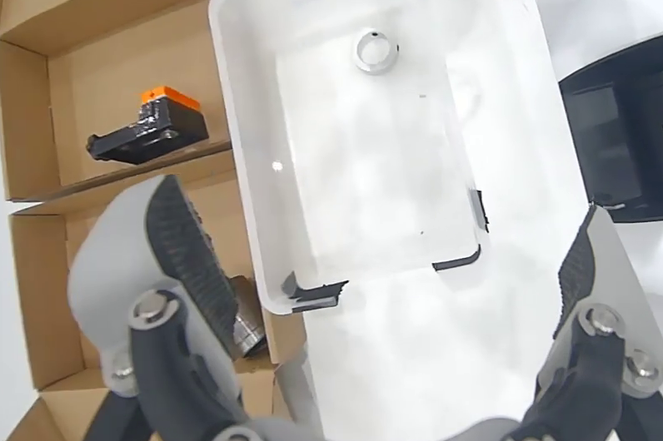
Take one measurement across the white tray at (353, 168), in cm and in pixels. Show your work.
Actual size ≈ 21.8 cm
Edge pixels: (233, 149), (451, 96)
Size in pixels = √((451 − 233)² + (149 − 96)²) = 224 px
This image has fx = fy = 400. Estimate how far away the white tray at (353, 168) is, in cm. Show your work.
Distance = focal length × actual size ÷ size in pixels = 400 × 21.8 ÷ 224 = 38.9 cm
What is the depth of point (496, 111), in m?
0.397
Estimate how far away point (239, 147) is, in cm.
35.1
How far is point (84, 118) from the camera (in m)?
0.503
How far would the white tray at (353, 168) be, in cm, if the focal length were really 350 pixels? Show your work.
Distance = focal length × actual size ÷ size in pixels = 350 × 21.8 ÷ 224 = 34.1 cm
